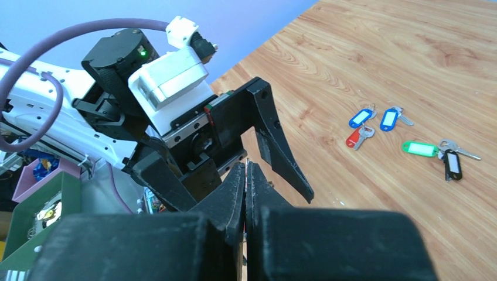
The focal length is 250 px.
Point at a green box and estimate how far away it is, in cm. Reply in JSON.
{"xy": [19, 254], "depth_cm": 60.9}
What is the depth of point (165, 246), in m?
0.03
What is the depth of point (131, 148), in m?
0.46
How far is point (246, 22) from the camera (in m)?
0.75
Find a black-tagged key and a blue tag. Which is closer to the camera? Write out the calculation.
Black-tagged key: at (450, 157), depth ~ 36.8 cm
Blue tag: at (390, 115), depth ~ 45.1 cm
Comparison: 36.8 < 45.1
Answer: black-tagged key
